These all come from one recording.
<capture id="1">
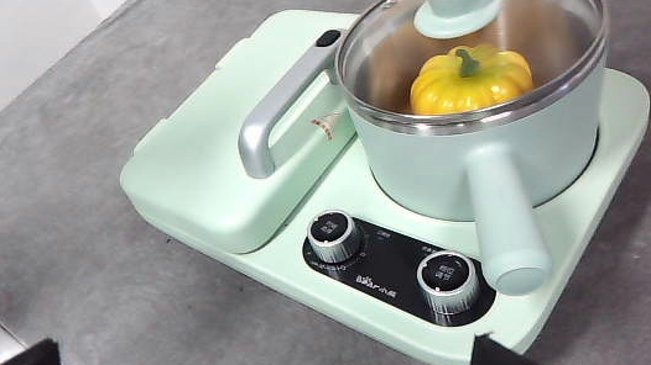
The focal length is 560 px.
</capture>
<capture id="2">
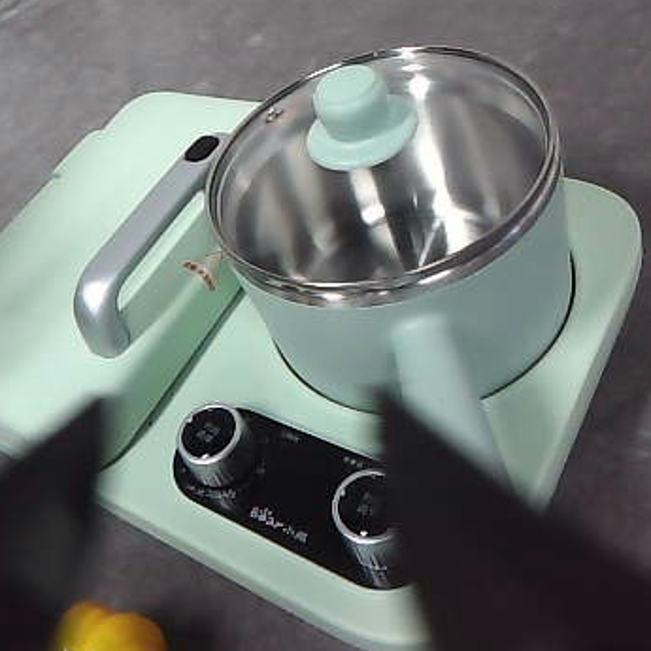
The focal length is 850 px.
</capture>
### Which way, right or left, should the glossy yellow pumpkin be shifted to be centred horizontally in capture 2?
right

